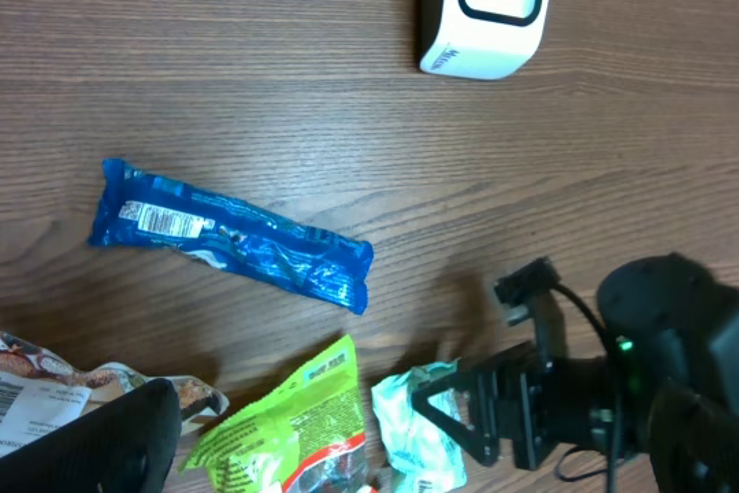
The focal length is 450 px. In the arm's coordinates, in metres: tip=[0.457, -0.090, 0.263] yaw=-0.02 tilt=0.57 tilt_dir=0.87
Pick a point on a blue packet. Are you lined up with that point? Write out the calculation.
Blue packet: pixel (160, 212)
Spot straight below the gripper: (277, 283)
Gap right in the image ≈ -0.074 m
Gap up in the image ≈ 0.050 m
Image right, in the arm's axes = (cos(yaw), sin(yaw)) = (cos(-0.02), sin(-0.02)) = (1.000, -0.020)
Image up, in the arm's axes = (-sin(yaw), cos(yaw)) = (0.020, 1.000)
Move = gap right × image right + gap up × image up = -0.074 × (1.000, -0.020) + 0.050 × (0.020, 1.000) = (-0.073, 0.051) m
Target = tip + move = (0.457, -0.090) + (-0.073, 0.051) = (0.384, -0.039) m
Length of the move = √((-0.073)² + 0.051²) = 0.089 m
Lined up (within 0.02 m)? 0.089 ≥ 0.02, so no
